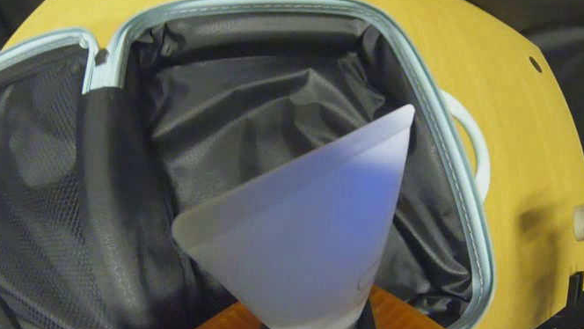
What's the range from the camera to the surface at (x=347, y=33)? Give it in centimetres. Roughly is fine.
approx. 23cm
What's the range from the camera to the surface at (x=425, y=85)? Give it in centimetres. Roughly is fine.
approx. 20cm
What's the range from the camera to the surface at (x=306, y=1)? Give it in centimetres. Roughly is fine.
approx. 20cm
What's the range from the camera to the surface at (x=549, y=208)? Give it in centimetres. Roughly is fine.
approx. 31cm
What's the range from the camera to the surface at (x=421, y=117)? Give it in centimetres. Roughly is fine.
approx. 20cm
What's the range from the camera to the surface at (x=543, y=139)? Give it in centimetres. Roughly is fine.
approx. 37cm
